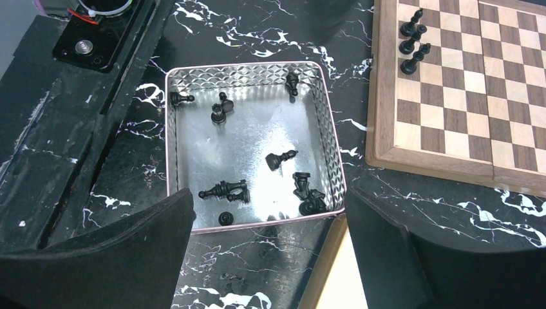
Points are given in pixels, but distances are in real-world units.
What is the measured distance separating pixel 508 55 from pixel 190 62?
0.429 m

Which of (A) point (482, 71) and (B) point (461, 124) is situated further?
(A) point (482, 71)

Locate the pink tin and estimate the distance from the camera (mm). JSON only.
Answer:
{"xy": [243, 65], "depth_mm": 308}

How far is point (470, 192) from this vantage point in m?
0.340

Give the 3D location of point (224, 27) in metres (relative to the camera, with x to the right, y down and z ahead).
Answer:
(-0.067, -0.176, 0.377)

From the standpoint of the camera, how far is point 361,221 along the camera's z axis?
121 mm

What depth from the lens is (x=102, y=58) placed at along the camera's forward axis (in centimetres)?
34.1

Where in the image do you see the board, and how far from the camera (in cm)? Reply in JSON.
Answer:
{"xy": [463, 116], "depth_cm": 34.1}

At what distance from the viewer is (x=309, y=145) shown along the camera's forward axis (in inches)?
13.14

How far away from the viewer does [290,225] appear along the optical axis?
30.7 centimetres

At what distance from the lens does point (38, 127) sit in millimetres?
314

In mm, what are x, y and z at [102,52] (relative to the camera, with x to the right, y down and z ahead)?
(-212, -130, 344)

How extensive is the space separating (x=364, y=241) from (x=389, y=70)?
295 mm

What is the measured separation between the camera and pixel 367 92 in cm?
36.8

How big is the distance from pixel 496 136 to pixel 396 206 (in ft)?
0.501

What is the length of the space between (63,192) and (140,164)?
0.085 m

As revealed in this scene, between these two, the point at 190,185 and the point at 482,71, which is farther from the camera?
the point at 482,71

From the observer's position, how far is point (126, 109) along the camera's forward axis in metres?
0.330

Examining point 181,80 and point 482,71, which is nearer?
point 181,80
